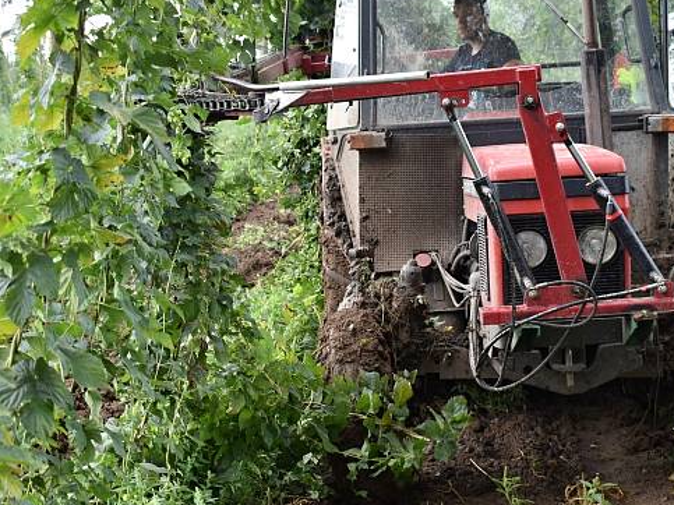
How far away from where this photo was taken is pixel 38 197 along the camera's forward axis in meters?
3.02

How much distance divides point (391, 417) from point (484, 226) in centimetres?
96

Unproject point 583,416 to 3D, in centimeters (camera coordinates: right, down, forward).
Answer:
(131, 87, 617)

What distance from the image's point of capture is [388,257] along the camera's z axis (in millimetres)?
5920

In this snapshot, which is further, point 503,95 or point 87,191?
point 503,95

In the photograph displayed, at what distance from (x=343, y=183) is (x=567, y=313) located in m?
1.98

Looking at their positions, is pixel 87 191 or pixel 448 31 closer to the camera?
pixel 87 191

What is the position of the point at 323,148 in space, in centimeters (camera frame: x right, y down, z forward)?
(-9, -66, 732)

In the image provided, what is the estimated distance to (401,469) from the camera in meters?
5.02

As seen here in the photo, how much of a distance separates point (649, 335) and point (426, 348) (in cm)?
105

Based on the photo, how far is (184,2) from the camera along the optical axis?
181 inches

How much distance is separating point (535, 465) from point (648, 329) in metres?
0.85

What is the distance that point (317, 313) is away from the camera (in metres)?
7.86

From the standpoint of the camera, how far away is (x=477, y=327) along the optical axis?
537 cm

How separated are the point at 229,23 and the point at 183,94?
0.59 meters

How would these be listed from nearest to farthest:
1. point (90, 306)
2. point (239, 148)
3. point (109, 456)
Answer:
1. point (90, 306)
2. point (109, 456)
3. point (239, 148)

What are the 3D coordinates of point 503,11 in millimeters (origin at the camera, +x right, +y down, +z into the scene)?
(847, -1228, 5902)

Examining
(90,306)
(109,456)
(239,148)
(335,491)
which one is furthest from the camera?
(239,148)

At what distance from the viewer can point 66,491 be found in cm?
337

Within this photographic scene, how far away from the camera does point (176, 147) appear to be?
4.94 metres

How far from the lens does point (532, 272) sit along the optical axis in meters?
5.03

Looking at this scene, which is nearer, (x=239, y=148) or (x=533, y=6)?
(x=533, y=6)

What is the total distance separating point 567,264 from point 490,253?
394 millimetres
